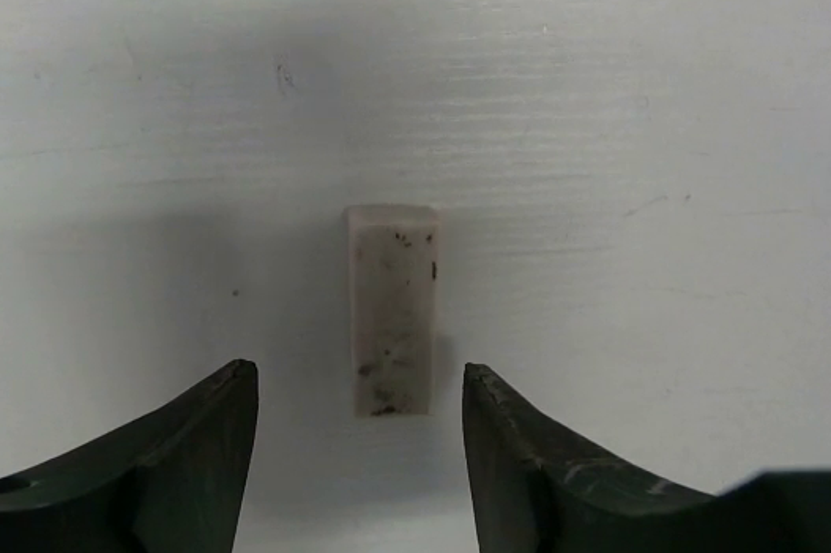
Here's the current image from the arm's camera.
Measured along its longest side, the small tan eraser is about 0.052 meters.
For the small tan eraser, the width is 0.020 meters.
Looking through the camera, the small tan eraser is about 0.138 meters away.
